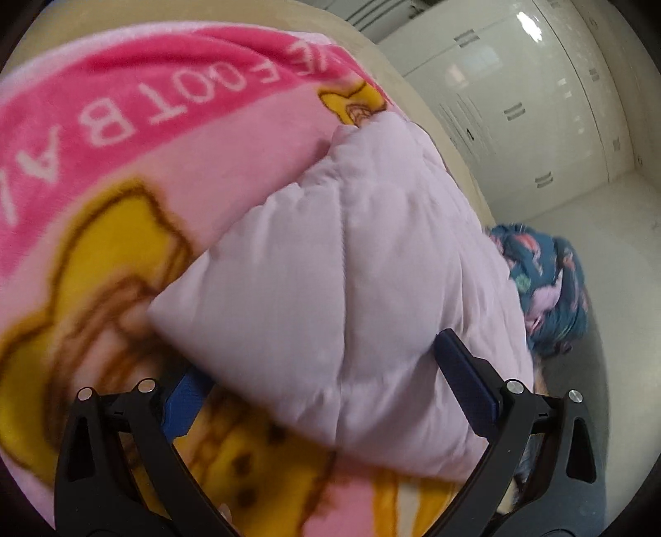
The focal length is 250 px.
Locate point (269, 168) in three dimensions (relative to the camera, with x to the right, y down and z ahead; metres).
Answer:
(-0.044, -0.068, 0.172)

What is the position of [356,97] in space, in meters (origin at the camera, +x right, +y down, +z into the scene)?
(0.039, -0.244, 0.319)

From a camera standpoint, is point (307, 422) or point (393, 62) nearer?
point (307, 422)

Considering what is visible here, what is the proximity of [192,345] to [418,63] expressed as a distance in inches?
99.66

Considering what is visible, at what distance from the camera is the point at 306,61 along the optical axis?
23.9 cm

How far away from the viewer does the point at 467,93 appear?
1.68 meters

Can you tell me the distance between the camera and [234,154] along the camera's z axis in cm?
15.3

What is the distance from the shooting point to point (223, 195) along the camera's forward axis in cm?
13.9

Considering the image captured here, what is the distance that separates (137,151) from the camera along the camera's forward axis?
100 mm

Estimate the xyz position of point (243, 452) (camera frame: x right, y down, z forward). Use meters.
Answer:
(-0.045, 0.097, 0.098)

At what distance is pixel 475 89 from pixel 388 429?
8.445 feet

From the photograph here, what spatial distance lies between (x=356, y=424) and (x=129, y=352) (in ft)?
0.33

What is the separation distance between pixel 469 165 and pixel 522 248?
1717 millimetres

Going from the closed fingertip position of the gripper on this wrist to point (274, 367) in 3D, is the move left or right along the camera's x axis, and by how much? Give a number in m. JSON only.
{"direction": "left", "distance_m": 0.018}

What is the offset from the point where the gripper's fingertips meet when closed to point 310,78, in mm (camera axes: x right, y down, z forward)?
(-25, -264, 126)

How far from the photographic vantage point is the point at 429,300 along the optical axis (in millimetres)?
100

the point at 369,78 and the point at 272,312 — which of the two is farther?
the point at 369,78

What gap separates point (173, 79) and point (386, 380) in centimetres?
23.3

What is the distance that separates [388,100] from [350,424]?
575 mm

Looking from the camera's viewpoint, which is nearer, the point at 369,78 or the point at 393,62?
the point at 369,78

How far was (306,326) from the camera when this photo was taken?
0.08 metres

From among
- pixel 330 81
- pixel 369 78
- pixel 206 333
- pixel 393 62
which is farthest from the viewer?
pixel 393 62

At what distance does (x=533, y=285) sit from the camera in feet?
2.52

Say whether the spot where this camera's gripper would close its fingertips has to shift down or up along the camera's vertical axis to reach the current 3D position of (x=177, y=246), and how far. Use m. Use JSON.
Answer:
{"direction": "up", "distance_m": 0.043}

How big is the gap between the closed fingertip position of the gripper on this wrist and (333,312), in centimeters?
5.0

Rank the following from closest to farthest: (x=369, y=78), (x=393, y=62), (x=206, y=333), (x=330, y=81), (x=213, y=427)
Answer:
(x=206, y=333) < (x=213, y=427) < (x=330, y=81) < (x=369, y=78) < (x=393, y=62)

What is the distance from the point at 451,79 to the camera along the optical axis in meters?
1.65
